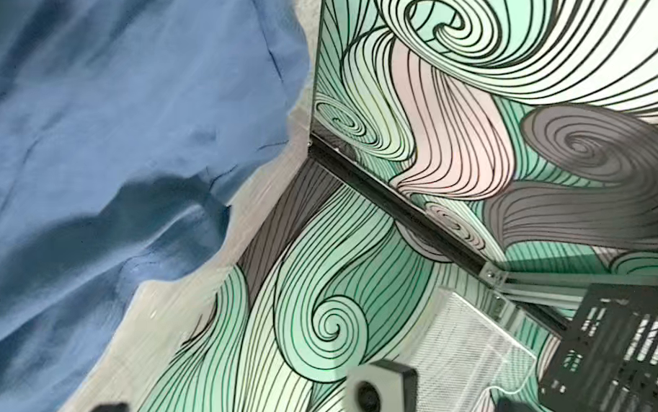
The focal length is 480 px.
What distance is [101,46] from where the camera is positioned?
132 mm

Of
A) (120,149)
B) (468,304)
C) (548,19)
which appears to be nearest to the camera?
(120,149)

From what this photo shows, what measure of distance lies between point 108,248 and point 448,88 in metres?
0.33

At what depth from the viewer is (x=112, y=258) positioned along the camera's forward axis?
8.09 inches

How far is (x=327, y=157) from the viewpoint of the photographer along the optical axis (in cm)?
82.9

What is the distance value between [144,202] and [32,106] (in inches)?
3.99

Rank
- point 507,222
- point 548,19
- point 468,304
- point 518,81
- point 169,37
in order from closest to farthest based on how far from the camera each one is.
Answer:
point 169,37 < point 548,19 < point 518,81 < point 507,222 < point 468,304

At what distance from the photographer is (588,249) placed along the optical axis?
0.54 metres

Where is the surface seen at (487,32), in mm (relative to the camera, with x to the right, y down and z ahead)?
(110, -114, 333)

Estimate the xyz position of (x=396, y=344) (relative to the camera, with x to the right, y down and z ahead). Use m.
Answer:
(0.108, 0.207, 0.829)

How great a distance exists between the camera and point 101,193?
18.5 centimetres

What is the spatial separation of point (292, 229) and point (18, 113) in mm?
705

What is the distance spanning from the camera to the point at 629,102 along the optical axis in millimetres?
317

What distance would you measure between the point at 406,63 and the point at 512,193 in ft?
0.64

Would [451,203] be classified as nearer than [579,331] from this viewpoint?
No

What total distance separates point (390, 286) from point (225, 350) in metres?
0.29

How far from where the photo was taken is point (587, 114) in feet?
1.15

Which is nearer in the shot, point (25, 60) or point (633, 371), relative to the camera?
point (25, 60)

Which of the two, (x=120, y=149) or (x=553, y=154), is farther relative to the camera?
(x=553, y=154)

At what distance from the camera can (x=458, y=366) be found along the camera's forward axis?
764mm

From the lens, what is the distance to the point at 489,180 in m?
0.54

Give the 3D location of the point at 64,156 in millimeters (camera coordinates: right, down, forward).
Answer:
(-85, -15, 152)

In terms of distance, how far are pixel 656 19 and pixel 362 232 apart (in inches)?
24.07
